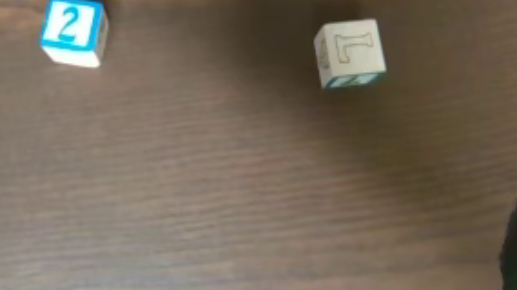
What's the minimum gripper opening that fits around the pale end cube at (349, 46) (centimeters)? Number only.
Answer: 3.4
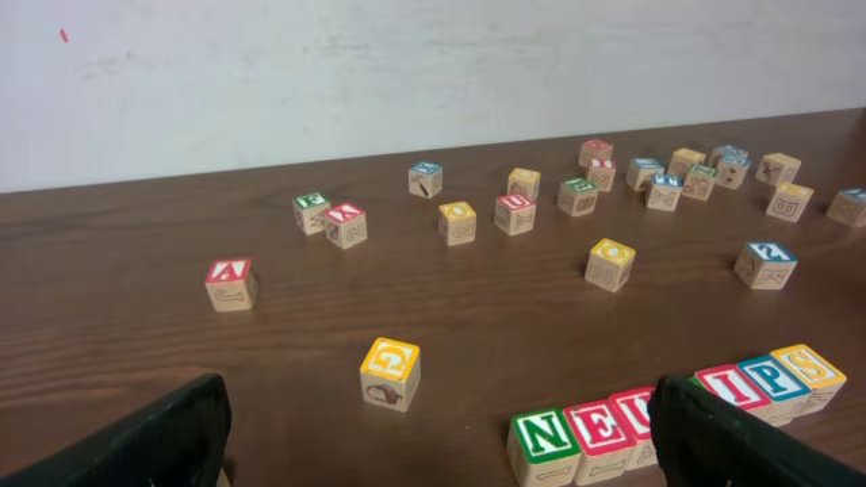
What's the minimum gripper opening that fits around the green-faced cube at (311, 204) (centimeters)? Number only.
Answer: 3.5
